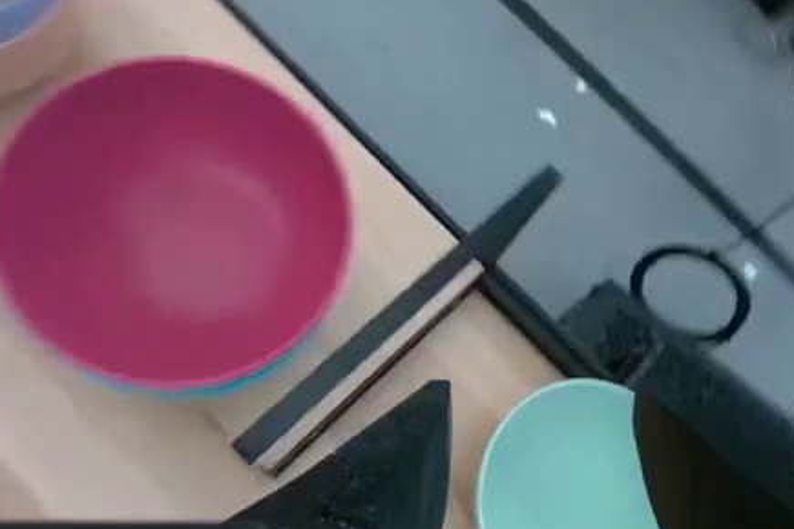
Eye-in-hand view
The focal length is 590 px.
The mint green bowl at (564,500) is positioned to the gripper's right.
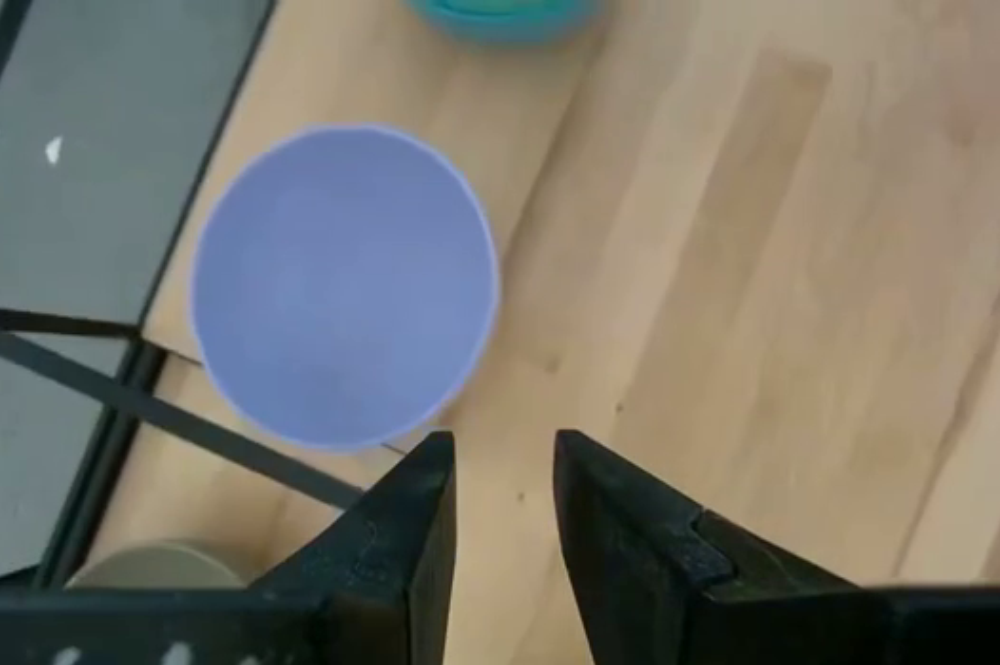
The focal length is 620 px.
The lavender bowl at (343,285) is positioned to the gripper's left.
